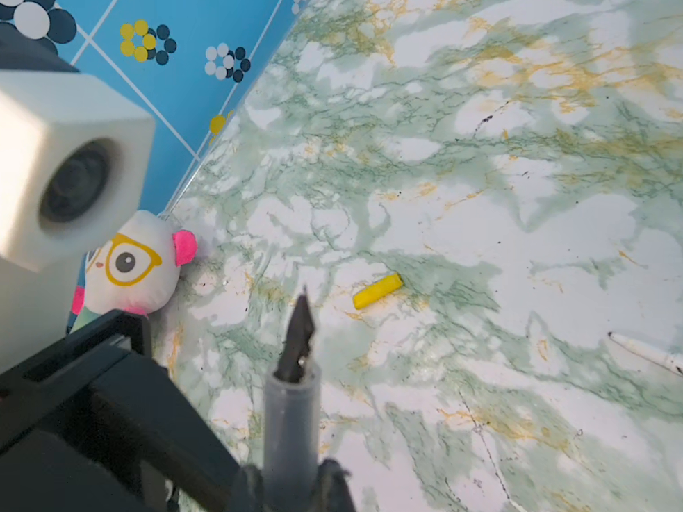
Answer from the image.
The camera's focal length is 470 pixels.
Relative to the camera, is the point at column 96, row 388 farther off than the yellow cap near column 378, row 292? (yes/no) No
the point at column 73, row 95 vs the point at column 202, row 203, which is further away
Use a full sentence. In terms of distance to the camera, between the point at column 73, row 95 and the point at column 202, row 203 the larger belongs to the point at column 202, row 203.
In the actual world, the point at column 424, row 12 is how far from the yellow cap near column 378, row 292? Use a full sentence. The 3D distance between the point at column 424, row 12 and the yellow cap near column 378, row 292 comes to 0.281 m.
what is distance between the point at column 96, row 388 and the point at column 632, row 32
Use a full sentence. Measured in 3D, the distance from the point at column 96, row 388 to the point at column 632, row 32 is 0.410 m.
What distance separates the point at column 94, row 430 from the camera? Use a full sentence. The point at column 94, row 430 lies at roughly 0.116 m from the camera.
what depth is the point at column 424, row 12 at
Use a full sentence. Looking through the camera, the point at column 424, row 12 is about 0.475 m away.
